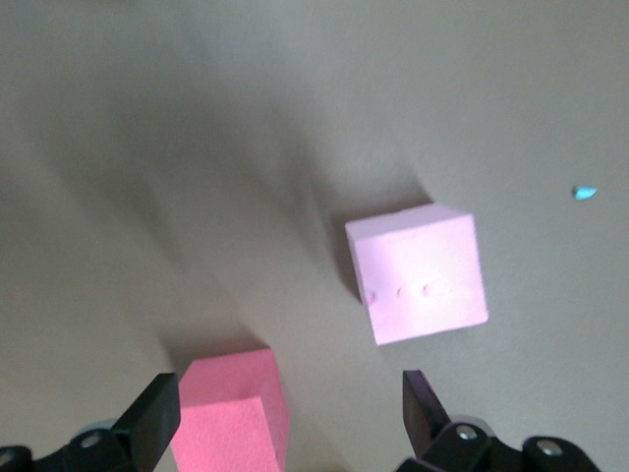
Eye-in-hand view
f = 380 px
Prompt: From the red block at 237,407, which vertical direction in the image leads to the pink block at 422,270? Say up or down.
Response: Up.

Prompt: If the robot picked up the pink block at 422,270, would it need to carry it left or right to reach the red block at 237,407?
Response: Left.

